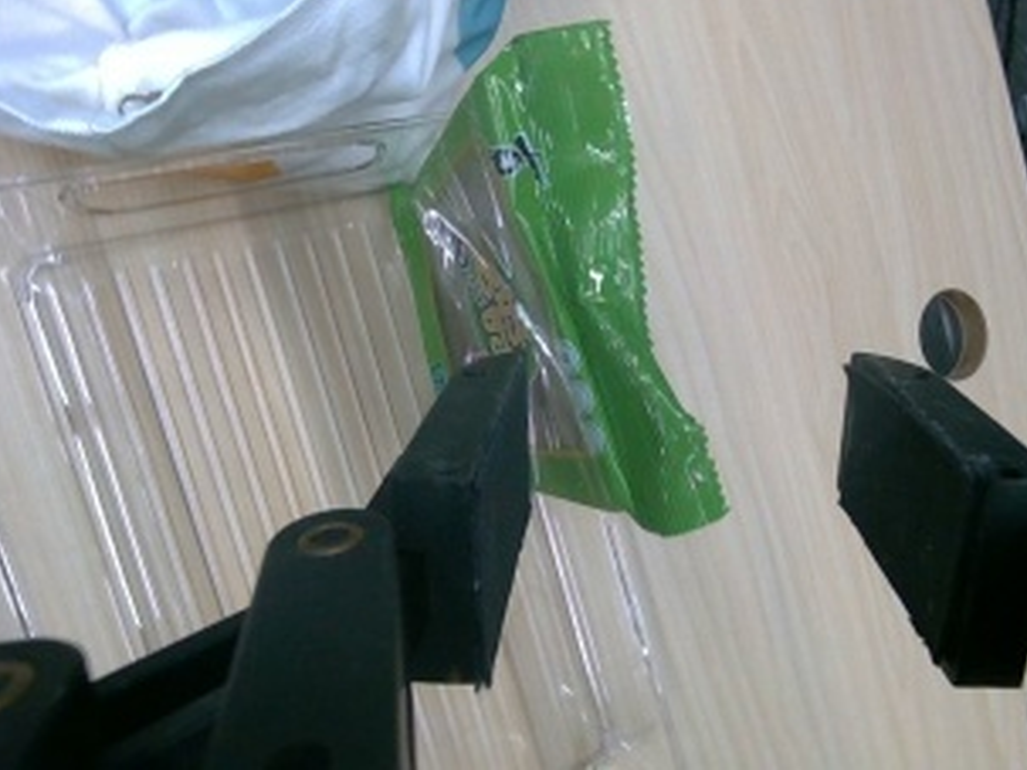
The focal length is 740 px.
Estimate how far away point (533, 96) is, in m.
0.161
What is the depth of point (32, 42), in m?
0.205
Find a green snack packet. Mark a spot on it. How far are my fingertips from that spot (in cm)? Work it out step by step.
Where the fingertips would meet: pixel (680, 419), depth ≈ 11.2 cm
Green snack packet: pixel (516, 218), depth ≈ 16.5 cm
Ahead = object depth − fingertip depth = 16.5 − 11.2 = 5.3 cm
Right of the fingertips ≈ -3.2 cm
Down from the fingertips ≈ -4.1 cm
Distance = √(ahead² + right² + down²) = √(5.3² + (-3.2)² + (-4.1)²) = 7.4 cm
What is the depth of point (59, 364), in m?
0.244
